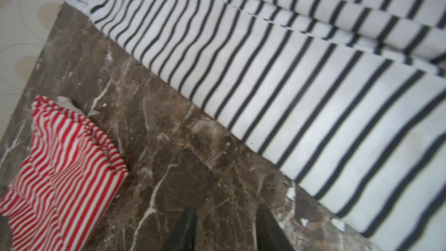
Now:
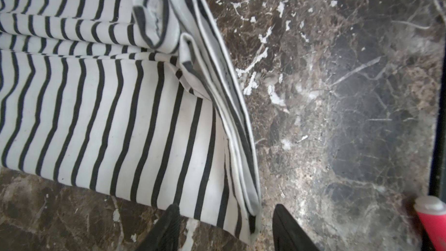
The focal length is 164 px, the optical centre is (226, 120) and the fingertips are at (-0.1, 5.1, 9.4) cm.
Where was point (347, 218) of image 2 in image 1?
out of view
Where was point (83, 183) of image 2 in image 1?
[271, 158]
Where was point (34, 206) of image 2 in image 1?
[215, 147]
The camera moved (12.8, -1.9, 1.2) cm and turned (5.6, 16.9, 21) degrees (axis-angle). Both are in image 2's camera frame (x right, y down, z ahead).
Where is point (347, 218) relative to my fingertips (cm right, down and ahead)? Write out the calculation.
Match in image 1: out of view, so can't triangulate
Depth by eye ≈ 12.2 cm
Right of the camera ≈ 9.1 cm
Down from the camera ≈ 6.9 cm
Offset = (right, down, depth) - fingertips = (9.1, 6.9, 12.2) - (-0.1, 5.1, 9.4) = (9.2, 1.8, 2.8) cm
Is that point where the fingertips would close? no
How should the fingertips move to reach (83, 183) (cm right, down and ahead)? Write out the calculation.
Match in image 1: (271, 158)
Lens distortion: small
Without the rotation = (271, 158) rotated by (-5.6, -16.9, -21) degrees = (236, 163)
Disparity in x = 236 - 83 = 153 px
Pixels from centre = 236 - 226 = 10 px
Depth = (focal length · move right - pixels from centre · move ahead) / disparity = (164 · 12.8 - 10 · 1.2) / 153 = (2099.2 - 12) / 153 = 2087.2 / 153 = 13.6 cm
Right of the camera ≈ -11.8 cm
Down from the camera ≈ 5.0 cm
Offset = (right, down, depth) - fingertips = (-11.8, 5.0, 13.6) - (-0.1, 5.1, 9.4) = (-11.7, -0.1, 4.2) cm
Is that point where the fingertips would close? no
